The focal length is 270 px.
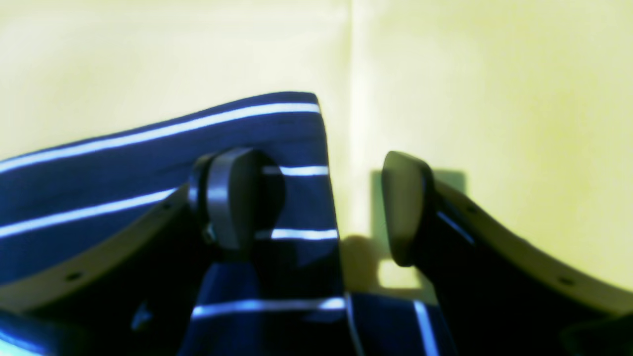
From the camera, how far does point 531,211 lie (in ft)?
0.41

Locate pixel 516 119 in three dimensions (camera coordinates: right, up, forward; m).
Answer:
(0.094, 0.028, 0.127)

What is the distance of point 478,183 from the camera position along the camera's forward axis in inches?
4.93

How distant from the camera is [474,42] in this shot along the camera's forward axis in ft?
0.42

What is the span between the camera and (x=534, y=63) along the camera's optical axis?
0.421 feet

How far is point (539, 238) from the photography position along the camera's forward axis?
124 mm

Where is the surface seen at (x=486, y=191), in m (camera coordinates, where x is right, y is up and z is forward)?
(0.078, -0.006, 0.125)

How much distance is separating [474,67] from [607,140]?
0.235 feet

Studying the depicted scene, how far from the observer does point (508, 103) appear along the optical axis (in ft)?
0.42

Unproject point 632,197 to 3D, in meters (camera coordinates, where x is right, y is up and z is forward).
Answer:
(0.149, -0.009, 0.125)

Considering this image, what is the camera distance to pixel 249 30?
0.14m

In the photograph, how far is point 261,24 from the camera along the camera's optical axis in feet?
0.45

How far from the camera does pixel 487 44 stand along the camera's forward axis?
129 millimetres
